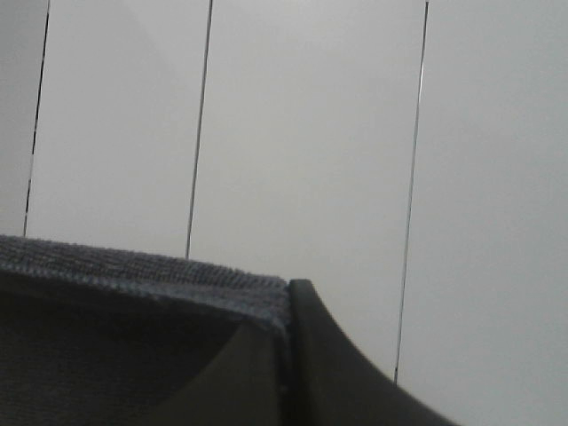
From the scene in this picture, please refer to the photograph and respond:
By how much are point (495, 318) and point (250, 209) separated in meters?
0.313

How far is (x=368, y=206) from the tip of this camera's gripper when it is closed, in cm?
42.0

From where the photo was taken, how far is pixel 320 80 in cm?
53.0

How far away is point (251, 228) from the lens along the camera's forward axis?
1.767 feet

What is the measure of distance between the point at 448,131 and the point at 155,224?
36.8 centimetres

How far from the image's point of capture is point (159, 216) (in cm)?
54.7

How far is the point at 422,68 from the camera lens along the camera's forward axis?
20.57 inches

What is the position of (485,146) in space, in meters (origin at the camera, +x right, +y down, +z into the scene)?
(0.234, -0.059, 0.518)

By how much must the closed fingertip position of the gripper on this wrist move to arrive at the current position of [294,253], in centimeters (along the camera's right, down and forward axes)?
(1.2, 3.6, 41.4)

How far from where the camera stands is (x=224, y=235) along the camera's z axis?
541mm

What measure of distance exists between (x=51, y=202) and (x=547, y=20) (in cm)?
62.4

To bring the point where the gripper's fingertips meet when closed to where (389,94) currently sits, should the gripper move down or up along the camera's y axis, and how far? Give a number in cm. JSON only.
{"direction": "up", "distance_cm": 15.2}

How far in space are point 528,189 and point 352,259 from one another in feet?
0.708

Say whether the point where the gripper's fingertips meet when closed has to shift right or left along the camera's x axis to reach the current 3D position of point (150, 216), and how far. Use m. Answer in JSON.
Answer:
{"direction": "left", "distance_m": 0.165}

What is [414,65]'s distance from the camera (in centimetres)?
52.1

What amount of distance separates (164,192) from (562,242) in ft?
1.539

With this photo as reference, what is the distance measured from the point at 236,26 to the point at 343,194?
0.240 m

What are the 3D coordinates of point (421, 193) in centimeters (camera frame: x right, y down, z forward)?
(16.1, -0.5, 52.4)

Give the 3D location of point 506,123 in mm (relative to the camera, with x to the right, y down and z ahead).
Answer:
(256, -85, 515)

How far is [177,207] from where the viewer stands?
0.545m

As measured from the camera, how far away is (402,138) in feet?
1.715

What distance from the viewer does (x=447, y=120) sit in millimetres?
521
